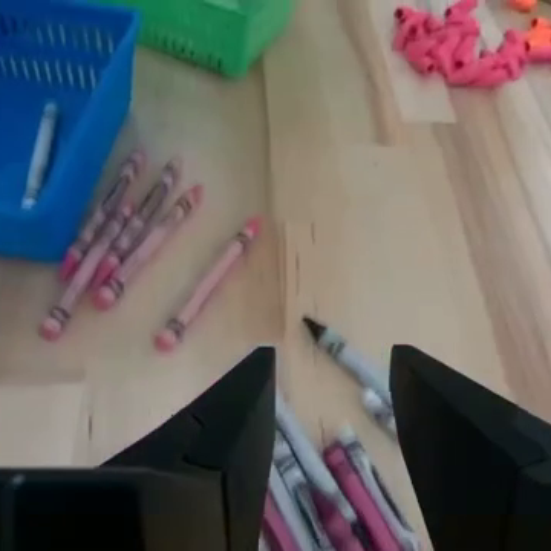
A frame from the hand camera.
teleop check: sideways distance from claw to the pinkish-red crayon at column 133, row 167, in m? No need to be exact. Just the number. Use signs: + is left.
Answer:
0.10
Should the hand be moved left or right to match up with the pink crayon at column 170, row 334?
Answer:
left
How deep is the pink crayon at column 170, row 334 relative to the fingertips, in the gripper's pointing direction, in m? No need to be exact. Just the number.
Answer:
0.11
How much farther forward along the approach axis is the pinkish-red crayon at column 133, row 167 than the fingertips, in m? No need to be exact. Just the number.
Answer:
0.19
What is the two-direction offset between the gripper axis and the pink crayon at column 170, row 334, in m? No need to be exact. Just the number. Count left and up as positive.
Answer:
[0.07, -0.05]
